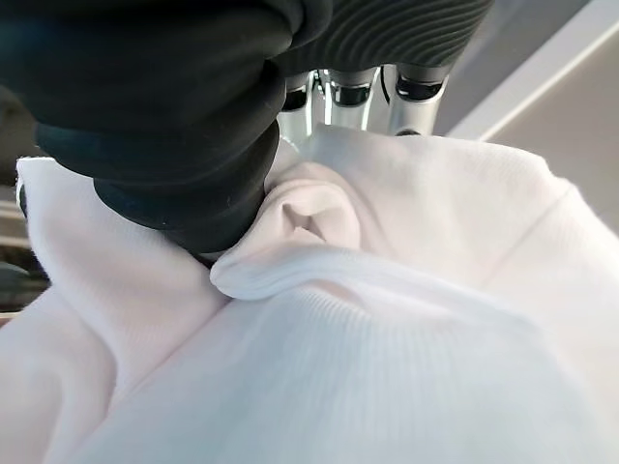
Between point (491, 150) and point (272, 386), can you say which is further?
point (491, 150)

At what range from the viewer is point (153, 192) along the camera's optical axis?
63 mm

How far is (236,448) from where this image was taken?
6.5 centimetres

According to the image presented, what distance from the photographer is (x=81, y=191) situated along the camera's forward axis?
0.077 meters

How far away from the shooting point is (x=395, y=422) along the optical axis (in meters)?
0.067

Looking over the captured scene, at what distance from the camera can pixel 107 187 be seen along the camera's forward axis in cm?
6.5

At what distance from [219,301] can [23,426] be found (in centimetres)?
6.9

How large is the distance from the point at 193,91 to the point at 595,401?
4.47 inches

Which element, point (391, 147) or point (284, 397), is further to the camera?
point (391, 147)

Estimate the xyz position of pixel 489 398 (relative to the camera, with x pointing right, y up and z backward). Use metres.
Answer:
(0.045, -0.035, -0.070)

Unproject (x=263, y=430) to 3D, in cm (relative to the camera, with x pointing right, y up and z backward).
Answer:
(-0.7, -3.9, -6.5)

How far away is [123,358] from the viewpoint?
75 millimetres

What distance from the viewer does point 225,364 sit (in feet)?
0.234

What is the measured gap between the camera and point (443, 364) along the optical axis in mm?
74

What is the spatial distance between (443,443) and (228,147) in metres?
0.076

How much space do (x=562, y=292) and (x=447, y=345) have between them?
0.164 ft
